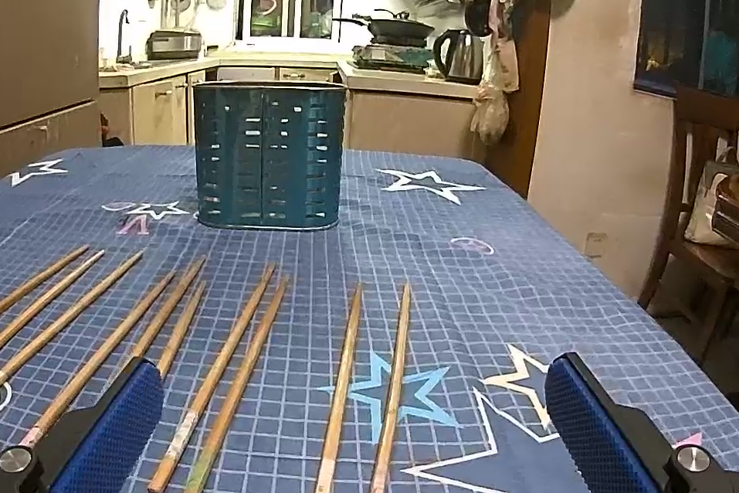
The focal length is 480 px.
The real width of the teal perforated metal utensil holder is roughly 142 mm.
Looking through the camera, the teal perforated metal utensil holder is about 436 mm away.
